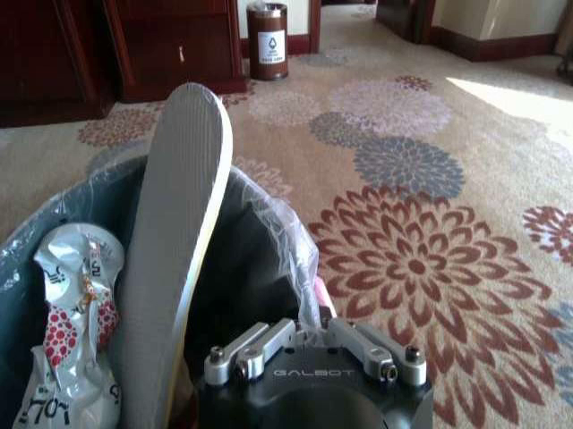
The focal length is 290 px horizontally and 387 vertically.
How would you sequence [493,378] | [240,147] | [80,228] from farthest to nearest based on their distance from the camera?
1. [240,147]
2. [493,378]
3. [80,228]

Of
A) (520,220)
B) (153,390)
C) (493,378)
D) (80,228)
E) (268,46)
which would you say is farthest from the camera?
(268,46)

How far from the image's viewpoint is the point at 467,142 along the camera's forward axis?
0.82m

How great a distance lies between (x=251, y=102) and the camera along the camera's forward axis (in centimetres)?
111.0

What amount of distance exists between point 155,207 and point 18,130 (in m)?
1.44

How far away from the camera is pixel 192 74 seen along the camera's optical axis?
1364 millimetres

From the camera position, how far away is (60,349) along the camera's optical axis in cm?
18.3

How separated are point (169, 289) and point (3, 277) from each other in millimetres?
114

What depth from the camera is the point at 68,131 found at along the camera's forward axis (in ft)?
3.79

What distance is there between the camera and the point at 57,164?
3.325ft

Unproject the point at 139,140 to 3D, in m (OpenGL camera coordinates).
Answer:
(-0.548, 0.220, -1.055)

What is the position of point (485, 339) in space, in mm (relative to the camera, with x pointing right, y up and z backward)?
(332, -150, -496)

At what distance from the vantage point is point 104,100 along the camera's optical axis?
122.9cm

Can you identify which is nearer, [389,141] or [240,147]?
[389,141]

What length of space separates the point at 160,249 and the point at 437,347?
0.48 meters

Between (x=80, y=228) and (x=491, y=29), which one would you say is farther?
(x=491, y=29)

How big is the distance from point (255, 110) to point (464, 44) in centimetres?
116.1

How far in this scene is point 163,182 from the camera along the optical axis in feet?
0.66

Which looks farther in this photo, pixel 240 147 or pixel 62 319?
pixel 240 147

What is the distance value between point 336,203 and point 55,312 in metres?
0.61

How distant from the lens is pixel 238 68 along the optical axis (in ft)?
4.45

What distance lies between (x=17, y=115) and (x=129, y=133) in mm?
551

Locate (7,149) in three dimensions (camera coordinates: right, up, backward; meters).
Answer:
(-1.053, 0.202, -1.082)
